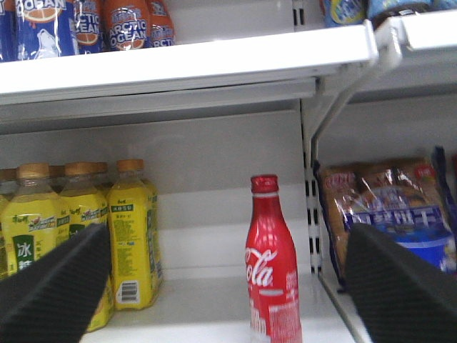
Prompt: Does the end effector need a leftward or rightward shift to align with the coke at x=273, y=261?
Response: right

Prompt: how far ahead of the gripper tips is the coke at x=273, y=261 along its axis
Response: approximately 18.9 cm

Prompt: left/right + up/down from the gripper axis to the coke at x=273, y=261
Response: right 4.2 cm, down 14.7 cm

